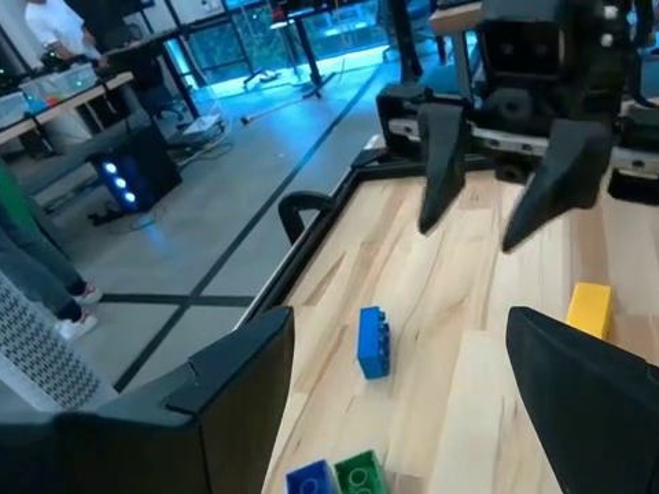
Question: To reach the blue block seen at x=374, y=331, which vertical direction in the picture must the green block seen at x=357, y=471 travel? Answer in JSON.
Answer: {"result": "up"}

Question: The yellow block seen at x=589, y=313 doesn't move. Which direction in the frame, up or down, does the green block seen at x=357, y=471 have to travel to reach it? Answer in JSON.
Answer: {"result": "up"}

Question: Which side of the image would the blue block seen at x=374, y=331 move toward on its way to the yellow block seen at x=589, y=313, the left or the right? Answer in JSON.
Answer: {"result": "right"}

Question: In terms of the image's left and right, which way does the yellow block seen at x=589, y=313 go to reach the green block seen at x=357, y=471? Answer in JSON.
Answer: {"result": "left"}

